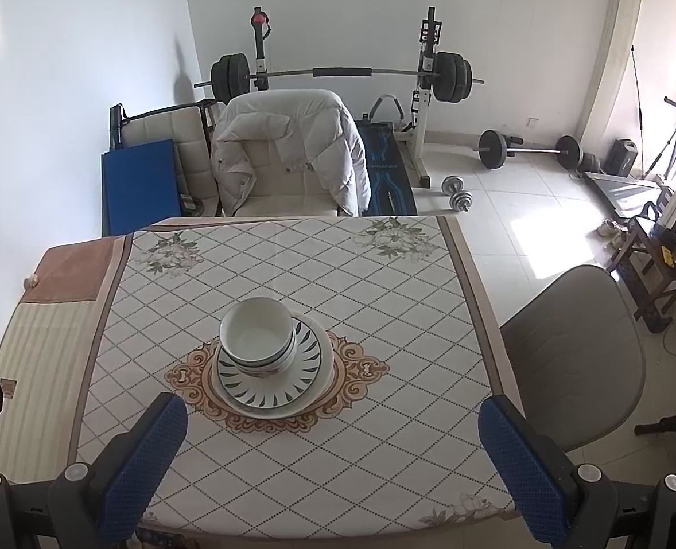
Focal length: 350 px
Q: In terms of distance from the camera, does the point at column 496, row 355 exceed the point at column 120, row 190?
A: nope
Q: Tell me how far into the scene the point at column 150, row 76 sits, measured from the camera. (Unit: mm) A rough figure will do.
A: Looks like 1404 mm.
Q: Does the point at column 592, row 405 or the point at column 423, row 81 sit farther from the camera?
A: the point at column 423, row 81
